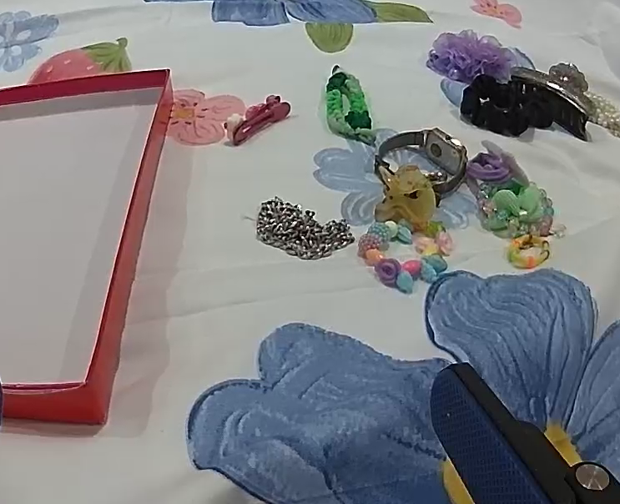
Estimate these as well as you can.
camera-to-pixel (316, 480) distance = 16.4cm
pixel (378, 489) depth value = 16.9cm
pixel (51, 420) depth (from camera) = 17.8cm
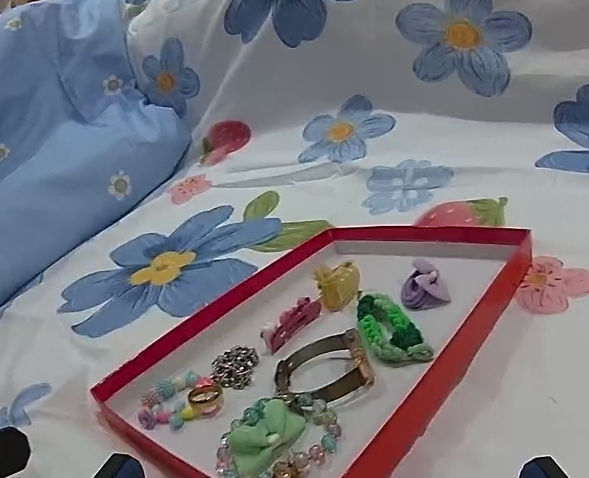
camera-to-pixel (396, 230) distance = 41.0cm
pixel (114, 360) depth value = 35.2cm
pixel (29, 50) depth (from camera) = 80.1cm
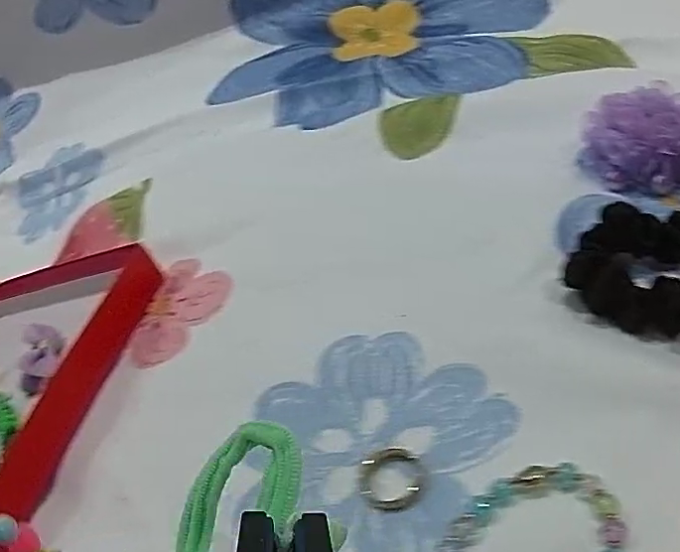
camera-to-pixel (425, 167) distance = 34.5cm
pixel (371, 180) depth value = 35.2cm
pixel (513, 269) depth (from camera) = 26.5cm
